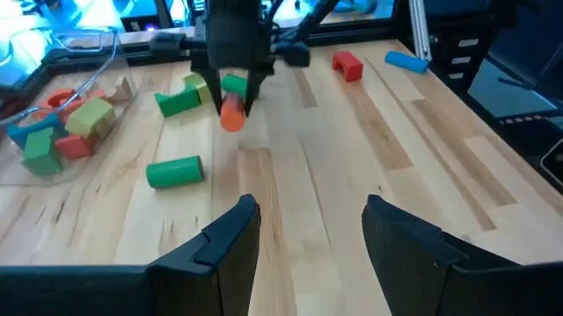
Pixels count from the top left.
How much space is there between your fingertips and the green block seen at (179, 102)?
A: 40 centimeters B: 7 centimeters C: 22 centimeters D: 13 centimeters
A

